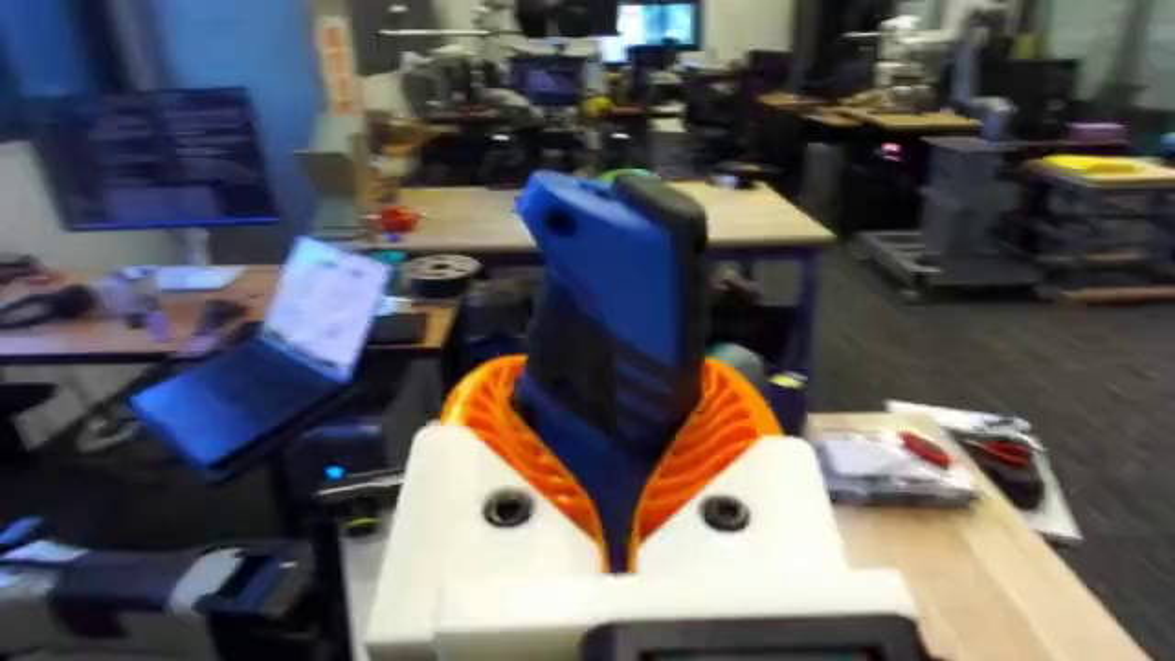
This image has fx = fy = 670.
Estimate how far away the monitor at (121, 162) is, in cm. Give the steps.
True span ≈ 59.6 cm
Edges: (43, 167), (262, 154)
Span in the image = sqrt((262 - 43)^2 + (167 - 154)^2) = 219 px
Distance = focal length * true span / span in the image = 670 * 59.6 / 219 = 182.3 cm
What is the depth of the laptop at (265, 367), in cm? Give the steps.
True span ≈ 43.0 cm
Edges: (178, 451), (377, 261)
Span in the image = sqrt((377 - 178)^2 + (451 - 261)^2) = 275 px
Distance = focal length * true span / span in the image = 670 * 43.0 / 275 = 104.8 cm
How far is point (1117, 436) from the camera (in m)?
2.715
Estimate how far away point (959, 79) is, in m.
5.201
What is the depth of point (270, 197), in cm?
190.0
